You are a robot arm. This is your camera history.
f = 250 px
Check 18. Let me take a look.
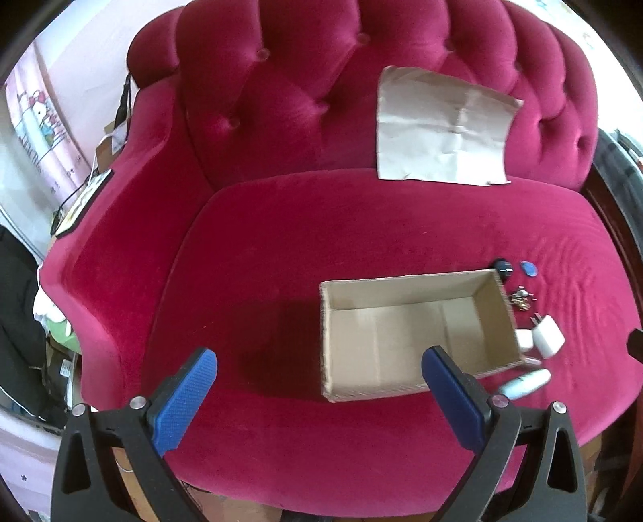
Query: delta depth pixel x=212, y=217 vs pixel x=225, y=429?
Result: About 19.3 centimeters
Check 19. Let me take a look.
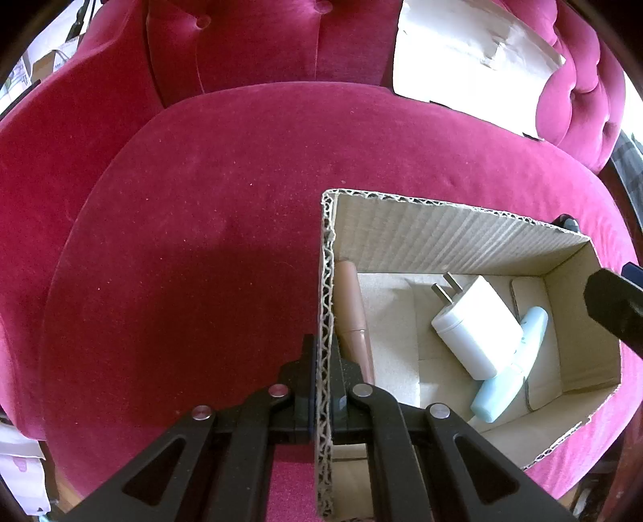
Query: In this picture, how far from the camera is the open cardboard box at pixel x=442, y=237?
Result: About 13.6 centimeters
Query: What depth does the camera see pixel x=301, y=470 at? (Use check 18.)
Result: About 20.5 centimeters
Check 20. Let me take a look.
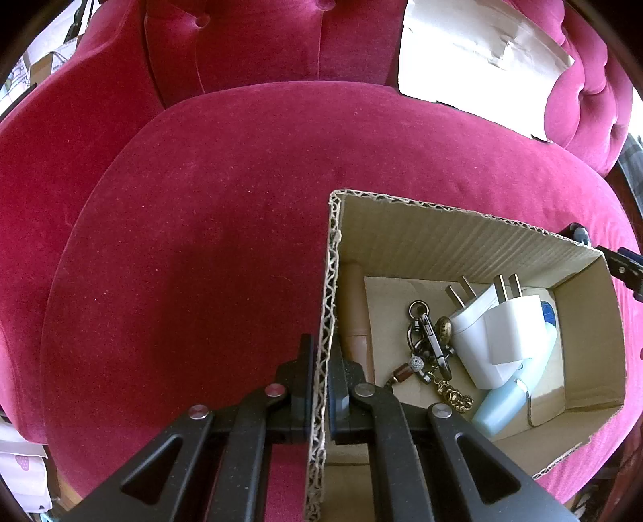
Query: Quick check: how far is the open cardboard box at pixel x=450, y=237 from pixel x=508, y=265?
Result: About 6.5 centimeters
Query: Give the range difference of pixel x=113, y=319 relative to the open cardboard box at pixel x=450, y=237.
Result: About 3.7 centimeters
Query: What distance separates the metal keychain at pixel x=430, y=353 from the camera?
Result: About 13.8 centimeters
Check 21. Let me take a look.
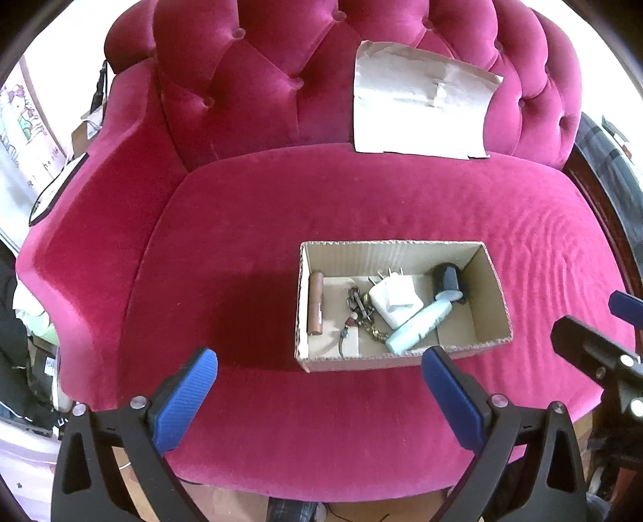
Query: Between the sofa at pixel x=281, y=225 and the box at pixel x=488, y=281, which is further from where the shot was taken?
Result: The sofa
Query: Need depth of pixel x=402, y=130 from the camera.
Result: About 41.8 centimeters
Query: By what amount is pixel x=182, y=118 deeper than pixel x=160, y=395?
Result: About 29.9 centimeters
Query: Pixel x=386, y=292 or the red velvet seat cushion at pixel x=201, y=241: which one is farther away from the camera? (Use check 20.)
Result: The red velvet seat cushion at pixel x=201, y=241
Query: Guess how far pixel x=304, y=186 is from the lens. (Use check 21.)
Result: About 38.8 centimeters
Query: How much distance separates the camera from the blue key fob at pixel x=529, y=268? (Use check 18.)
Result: About 27.8 centimeters
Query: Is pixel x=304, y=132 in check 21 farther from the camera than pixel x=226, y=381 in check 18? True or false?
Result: True
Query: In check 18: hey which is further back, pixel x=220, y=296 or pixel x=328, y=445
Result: Pixel x=220, y=296
